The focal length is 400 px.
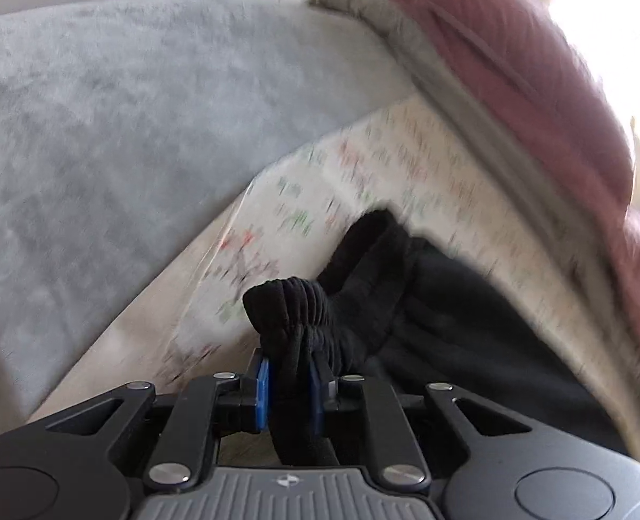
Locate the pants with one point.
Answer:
(293,308)

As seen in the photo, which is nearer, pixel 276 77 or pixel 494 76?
pixel 276 77

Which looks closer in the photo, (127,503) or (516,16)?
(127,503)

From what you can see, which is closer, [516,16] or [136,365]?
[136,365]

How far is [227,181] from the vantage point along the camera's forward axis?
0.958ft

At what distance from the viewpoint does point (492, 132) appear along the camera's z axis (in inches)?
26.65

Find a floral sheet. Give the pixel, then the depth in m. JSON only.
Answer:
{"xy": [352, 180], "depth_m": 0.397}

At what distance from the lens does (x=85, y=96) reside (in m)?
0.231

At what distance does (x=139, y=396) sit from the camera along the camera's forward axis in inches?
3.23

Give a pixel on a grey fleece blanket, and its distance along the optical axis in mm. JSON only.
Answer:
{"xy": [87, 116], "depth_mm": 227}

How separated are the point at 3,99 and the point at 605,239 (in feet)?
2.969

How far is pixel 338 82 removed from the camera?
0.489 m

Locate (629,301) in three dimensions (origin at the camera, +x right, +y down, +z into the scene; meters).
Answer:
(0.669, 0.084, 0.656)

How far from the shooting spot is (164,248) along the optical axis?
23.2 cm

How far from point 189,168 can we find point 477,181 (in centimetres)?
49.2

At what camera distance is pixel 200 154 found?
0.286 m

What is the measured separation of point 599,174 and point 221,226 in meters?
0.760

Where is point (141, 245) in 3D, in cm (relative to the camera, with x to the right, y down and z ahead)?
(-10.8, -0.9, 22.2)

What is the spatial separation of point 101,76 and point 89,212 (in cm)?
12.3

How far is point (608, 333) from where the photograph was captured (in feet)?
2.268
